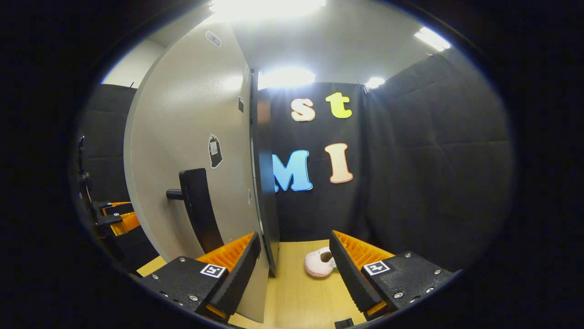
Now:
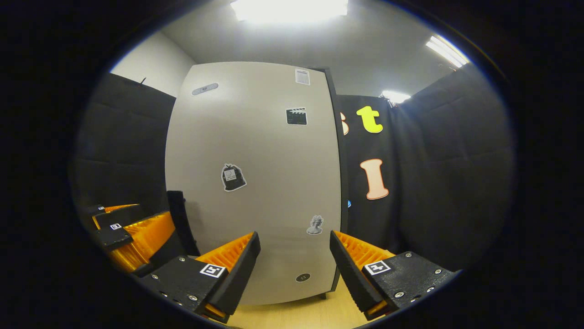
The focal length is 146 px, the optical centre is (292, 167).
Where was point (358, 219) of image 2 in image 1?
[321, 202]
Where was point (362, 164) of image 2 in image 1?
[326, 148]
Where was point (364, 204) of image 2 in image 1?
[327, 187]
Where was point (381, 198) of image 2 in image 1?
[345, 182]
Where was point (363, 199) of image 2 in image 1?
[326, 183]
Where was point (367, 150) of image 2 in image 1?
[333, 135]
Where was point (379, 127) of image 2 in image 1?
[348, 112]
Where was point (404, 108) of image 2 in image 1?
[375, 94]
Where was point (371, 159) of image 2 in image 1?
[336, 143]
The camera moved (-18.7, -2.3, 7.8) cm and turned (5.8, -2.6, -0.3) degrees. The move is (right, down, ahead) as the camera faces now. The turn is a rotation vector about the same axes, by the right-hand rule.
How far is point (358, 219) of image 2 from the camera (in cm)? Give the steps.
Same point in image 1: (321, 202)
Lens distortion: too large to triangulate
Estimated depth ≈ 80.2 cm
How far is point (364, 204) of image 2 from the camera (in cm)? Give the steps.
Same point in image 1: (327, 187)
Lens distortion: too large to triangulate
Estimated depth ≈ 81.9 cm
